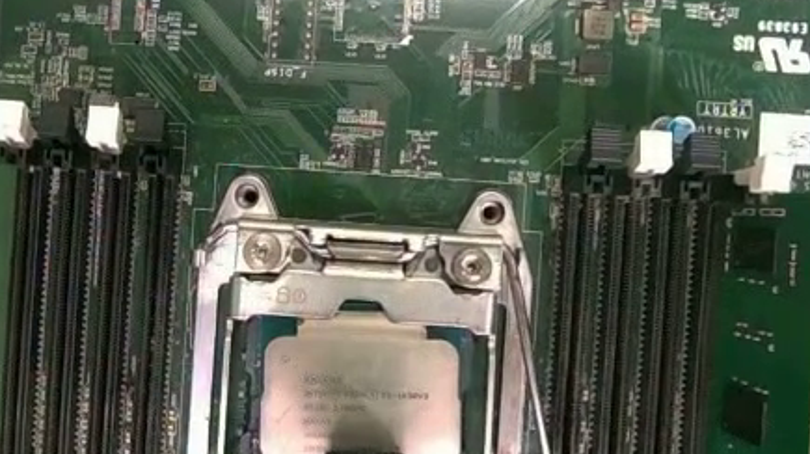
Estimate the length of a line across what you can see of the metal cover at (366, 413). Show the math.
Actual size ≈ 4.3 cm
Edge pixels: (261, 412), (460, 415)
Size in pixels = √((460 − 261)² + (415 − 412)²) = 199 px
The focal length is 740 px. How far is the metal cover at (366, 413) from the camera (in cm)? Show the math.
Distance = focal length × actual size / size in pixels = 740 × 4.3 / 199 = 16.0 cm
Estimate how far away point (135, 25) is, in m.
0.172
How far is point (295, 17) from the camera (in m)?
0.171
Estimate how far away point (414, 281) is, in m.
0.162
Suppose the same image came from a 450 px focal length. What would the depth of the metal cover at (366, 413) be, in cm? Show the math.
Distance = focal length × actual size / size in pixels = 450 × 4.3 / 199 = 9.7 cm
